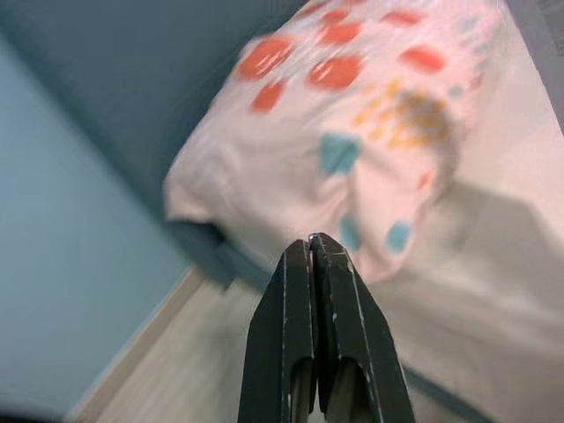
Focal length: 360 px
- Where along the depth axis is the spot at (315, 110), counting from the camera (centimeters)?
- 41.0 cm.
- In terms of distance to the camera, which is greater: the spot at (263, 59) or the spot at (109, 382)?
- The spot at (109, 382).
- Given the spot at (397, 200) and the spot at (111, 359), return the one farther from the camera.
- The spot at (111, 359).
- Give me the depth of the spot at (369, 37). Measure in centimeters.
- 47.1 cm.
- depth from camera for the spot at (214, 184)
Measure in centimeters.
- 49.0 cm.
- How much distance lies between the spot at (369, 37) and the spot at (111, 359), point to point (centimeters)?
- 79.7 cm.
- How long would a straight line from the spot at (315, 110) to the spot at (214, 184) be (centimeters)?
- 17.1 cm.
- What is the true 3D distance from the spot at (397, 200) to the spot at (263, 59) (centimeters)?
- 28.3 cm.
